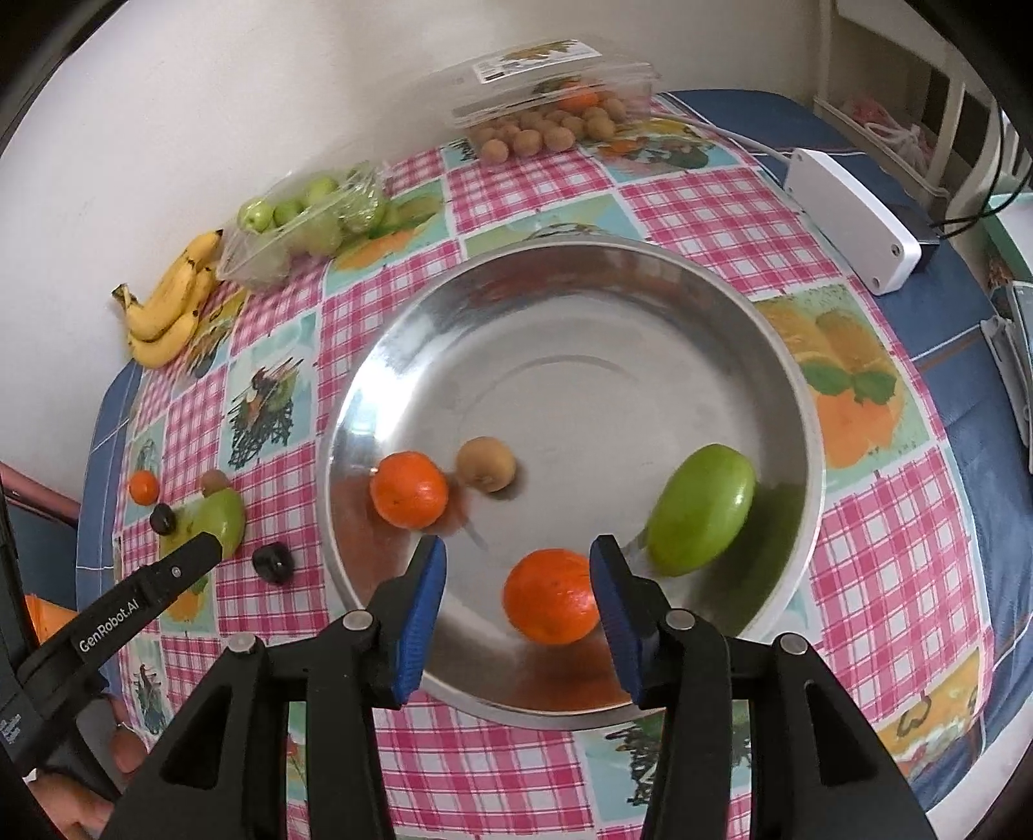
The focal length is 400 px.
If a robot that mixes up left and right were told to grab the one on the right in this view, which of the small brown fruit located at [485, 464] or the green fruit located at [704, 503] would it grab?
the small brown fruit
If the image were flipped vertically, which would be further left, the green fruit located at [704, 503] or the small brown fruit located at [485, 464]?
the small brown fruit
